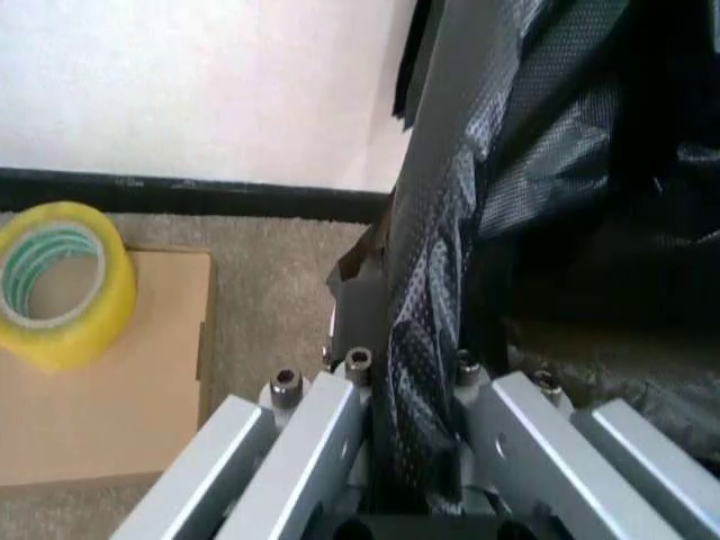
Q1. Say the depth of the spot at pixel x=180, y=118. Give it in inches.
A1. 16.1 inches

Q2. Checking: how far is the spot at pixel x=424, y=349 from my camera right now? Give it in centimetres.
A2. 8.4 centimetres

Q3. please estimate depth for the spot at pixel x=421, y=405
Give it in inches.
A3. 3.3 inches

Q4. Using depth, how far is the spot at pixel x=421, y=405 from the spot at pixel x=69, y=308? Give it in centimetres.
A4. 43.6 centimetres

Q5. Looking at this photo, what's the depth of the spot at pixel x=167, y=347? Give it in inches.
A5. 15.4 inches

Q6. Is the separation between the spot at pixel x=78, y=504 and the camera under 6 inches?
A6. Nope

